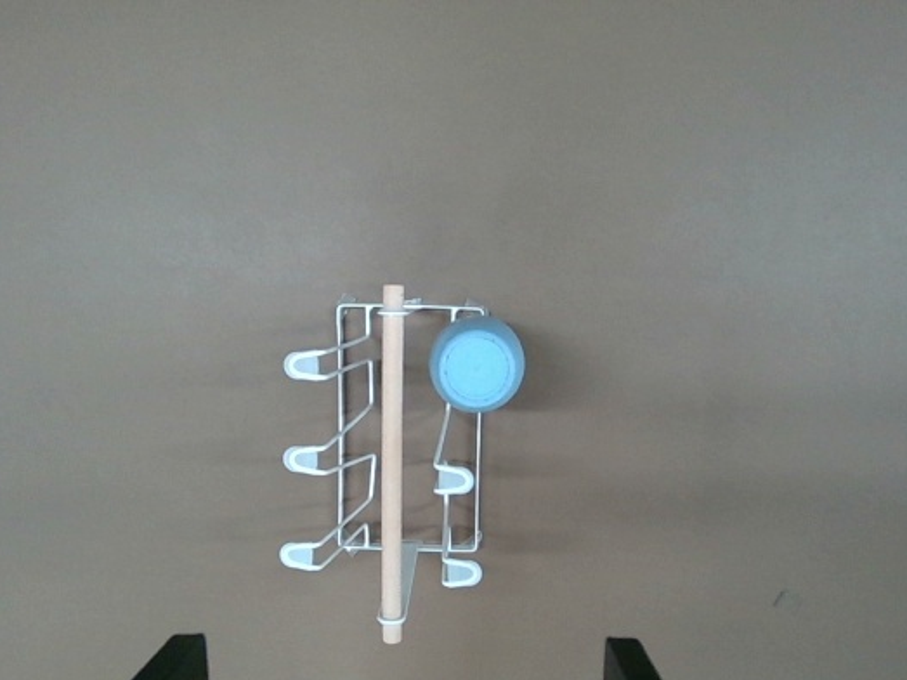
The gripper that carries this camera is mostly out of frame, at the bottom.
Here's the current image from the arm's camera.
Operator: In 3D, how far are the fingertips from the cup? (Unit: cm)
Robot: ~30.9 centimeters
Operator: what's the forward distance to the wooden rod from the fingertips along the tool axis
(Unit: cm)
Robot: ~29.2 centimeters
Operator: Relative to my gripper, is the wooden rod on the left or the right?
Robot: left
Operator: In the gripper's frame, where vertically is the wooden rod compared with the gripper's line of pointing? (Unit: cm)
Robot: up by 1.0 centimeters
